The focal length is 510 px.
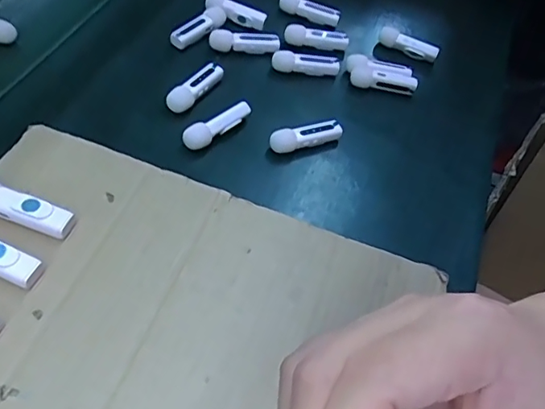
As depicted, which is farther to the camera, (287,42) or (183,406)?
(287,42)

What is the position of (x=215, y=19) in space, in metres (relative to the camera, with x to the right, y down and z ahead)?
(-0.056, -0.181, 0.506)

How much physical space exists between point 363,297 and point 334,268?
0.026 metres

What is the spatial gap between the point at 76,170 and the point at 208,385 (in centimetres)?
16.4

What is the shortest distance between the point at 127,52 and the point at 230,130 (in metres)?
0.137

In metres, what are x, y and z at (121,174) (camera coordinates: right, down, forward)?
(-0.099, -0.020, 0.341)

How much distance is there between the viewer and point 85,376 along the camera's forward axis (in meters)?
0.267

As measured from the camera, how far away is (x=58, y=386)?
0.263 meters

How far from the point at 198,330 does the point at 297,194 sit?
0.161 m

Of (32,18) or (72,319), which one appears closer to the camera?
(72,319)

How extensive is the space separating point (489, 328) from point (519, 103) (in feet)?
2.199

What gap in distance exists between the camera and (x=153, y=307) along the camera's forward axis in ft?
0.957

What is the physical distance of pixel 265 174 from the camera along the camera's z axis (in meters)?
0.422

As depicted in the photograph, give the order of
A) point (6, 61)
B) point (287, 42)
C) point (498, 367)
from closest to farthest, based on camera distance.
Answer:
1. point (498, 367)
2. point (6, 61)
3. point (287, 42)

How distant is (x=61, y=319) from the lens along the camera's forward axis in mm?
281

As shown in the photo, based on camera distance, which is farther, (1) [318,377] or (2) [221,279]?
(2) [221,279]

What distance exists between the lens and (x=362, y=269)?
0.325m

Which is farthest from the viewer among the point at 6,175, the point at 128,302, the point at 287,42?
the point at 287,42

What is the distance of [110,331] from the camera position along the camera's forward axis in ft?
0.924

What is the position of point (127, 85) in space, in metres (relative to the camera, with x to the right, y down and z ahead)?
(-0.126, -0.103, 0.452)

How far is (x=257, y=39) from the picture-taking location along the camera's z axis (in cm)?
49.7

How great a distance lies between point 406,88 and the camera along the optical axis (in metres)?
0.495

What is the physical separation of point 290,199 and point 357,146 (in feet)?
0.311
